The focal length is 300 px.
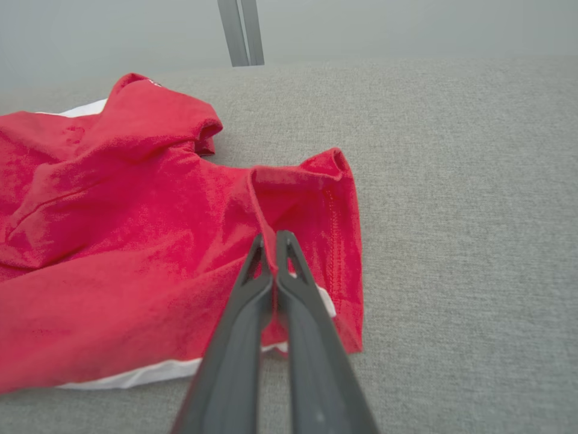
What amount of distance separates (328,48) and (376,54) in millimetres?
98

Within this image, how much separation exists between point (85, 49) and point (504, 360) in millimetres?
913

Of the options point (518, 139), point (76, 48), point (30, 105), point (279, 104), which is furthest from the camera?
point (76, 48)

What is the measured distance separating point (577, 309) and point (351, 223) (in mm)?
117

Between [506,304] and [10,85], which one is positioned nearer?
[506,304]

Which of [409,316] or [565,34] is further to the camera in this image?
[565,34]

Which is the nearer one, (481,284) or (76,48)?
(481,284)

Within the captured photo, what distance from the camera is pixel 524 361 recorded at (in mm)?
141

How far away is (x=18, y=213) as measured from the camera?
6.87 inches

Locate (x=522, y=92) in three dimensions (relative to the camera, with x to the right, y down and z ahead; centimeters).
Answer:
(21.0, -11.2, 27.8)

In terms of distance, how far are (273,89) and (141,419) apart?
0.977 ft

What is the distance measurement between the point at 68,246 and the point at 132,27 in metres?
0.656

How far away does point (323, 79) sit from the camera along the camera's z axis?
0.321 m

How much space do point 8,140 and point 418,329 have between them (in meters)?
0.296

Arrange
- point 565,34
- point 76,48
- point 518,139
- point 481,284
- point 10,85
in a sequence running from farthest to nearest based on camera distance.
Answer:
point 10,85 > point 76,48 > point 565,34 > point 518,139 > point 481,284

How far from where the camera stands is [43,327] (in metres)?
0.143

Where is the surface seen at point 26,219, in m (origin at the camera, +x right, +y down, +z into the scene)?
(-0.162, 0.001, 0.168)

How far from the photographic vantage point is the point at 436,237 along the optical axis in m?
0.182

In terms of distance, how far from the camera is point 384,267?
17.2cm

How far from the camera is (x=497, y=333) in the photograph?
0.490 feet

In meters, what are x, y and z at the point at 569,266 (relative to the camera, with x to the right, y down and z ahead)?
(0.151, 0.026, 0.167)

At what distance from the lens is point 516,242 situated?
178 mm

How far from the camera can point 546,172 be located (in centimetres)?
21.1
